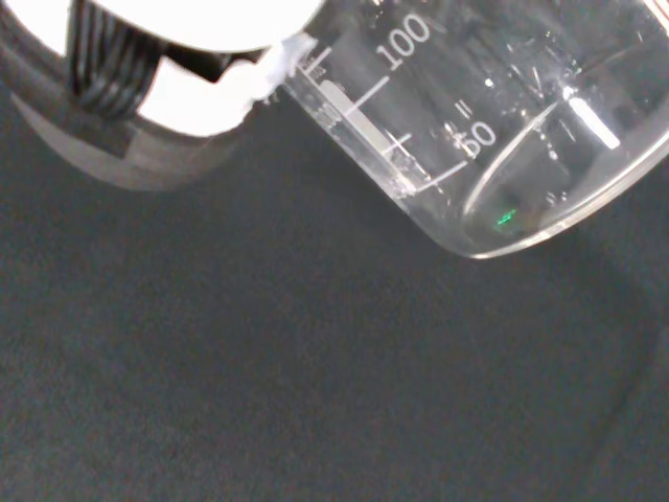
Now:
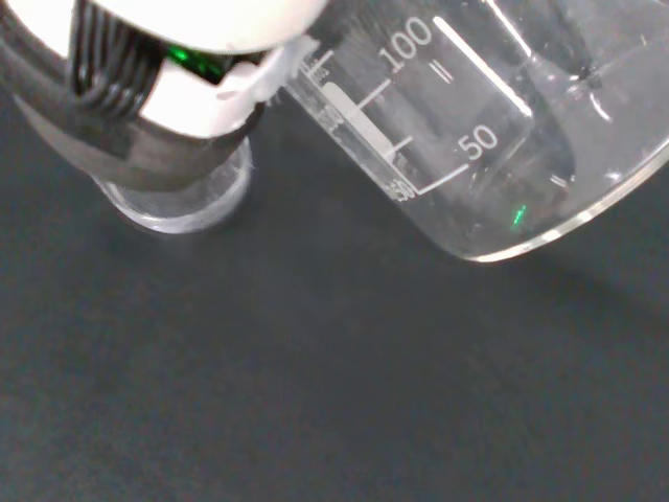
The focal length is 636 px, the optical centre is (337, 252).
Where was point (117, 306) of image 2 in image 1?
[85, 190]
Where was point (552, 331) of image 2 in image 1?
[522, 260]
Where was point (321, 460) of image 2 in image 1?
[302, 370]
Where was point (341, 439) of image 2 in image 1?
[322, 351]
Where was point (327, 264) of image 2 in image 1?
[323, 169]
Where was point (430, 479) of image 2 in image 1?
[400, 391]
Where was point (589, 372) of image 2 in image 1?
[545, 301]
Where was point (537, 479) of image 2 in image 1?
[489, 393]
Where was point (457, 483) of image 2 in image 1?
[422, 395]
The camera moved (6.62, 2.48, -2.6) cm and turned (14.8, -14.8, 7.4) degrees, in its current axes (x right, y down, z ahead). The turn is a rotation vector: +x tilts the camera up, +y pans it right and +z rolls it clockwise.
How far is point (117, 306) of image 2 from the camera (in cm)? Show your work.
In image 1: (85, 190)
Lens distortion: small
With the camera's turn undone = (85, 190) rotated by (-14.8, 14.8, -7.4) degrees = (264, 376)
Parallax in x = 264 − 117 = 147 px
Pixels from centre = 264 − 337 = -73 px
Depth = (focal length × move right − pixels from centre × move ahead) / parallax = (636 × 6.62 − (-73) × (-2.6)) / 147 = (4210.32 − 189.8) / 147 = 4020.52 / 147 = 27.4 cm
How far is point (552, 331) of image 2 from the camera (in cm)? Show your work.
In image 1: (522, 260)
Lens distortion: small
With the camera's turn undone = (522, 260) rotated by (-14.8, 14.8, -7.4) degrees = (742, 400)
Parallax in x = 742 − 552 = 190 px
Pixels from centre = 742 − 337 = 405 px
Depth = (focal length × move right − pixels from centre × move ahead) / parallax = (636 × 6.62 − 405 × (-2.6)) / 190 = (4210.32 − (-1053)) / 190 = 5263.32 / 190 = 27.7 cm
